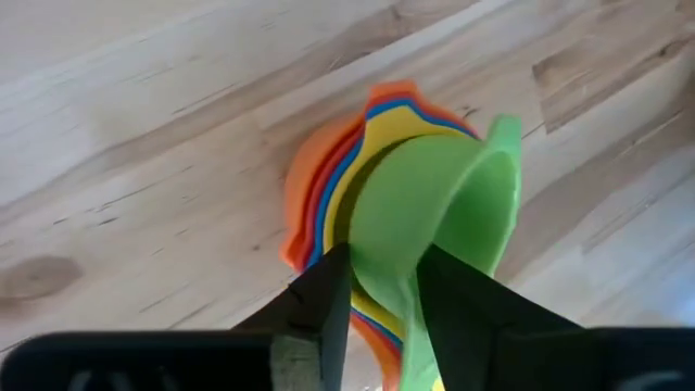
With the gripper as reference, the green cup at pixel 436,212 sits to the right.
